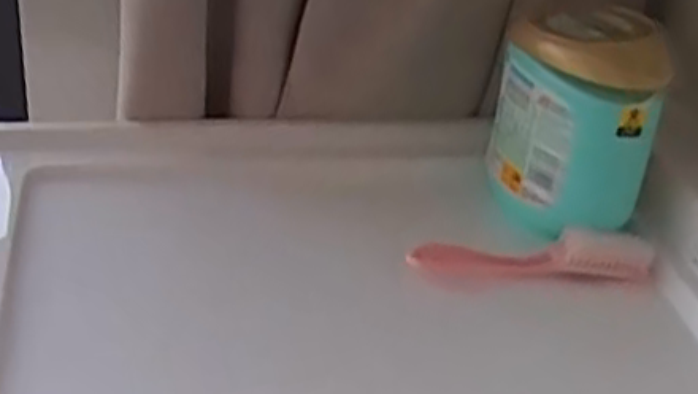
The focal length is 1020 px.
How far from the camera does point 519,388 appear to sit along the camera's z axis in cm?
82.2

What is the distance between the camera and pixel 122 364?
40.67 inches

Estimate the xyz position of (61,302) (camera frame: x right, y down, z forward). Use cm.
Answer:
(-27.2, 9.9, 98.9)

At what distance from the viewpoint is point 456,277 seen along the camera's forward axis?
0.799 m

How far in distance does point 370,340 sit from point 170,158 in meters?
0.245

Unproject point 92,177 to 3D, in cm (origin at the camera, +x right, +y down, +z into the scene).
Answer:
(-21.7, -1.7, 88.0)

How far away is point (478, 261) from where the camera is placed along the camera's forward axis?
0.787 meters

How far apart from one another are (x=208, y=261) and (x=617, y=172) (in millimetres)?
364

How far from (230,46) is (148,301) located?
25.9cm

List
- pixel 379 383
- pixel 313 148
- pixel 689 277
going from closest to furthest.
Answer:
pixel 689 277, pixel 379 383, pixel 313 148

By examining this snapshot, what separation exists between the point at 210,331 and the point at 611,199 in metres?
0.383

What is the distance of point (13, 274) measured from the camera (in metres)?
0.987

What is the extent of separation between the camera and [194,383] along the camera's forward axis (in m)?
0.981

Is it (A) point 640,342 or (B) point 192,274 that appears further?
(B) point 192,274

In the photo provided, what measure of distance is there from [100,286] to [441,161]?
34.1 cm

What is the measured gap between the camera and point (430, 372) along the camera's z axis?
83.7 centimetres

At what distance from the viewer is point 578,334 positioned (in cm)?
79.3

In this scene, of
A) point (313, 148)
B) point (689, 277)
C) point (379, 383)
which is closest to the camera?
point (689, 277)

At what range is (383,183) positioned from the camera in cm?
96.7

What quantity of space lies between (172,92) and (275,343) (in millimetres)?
388

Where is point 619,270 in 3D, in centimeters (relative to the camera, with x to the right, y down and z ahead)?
(21.2, 5.8, 78.5)

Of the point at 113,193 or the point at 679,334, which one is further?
the point at 113,193
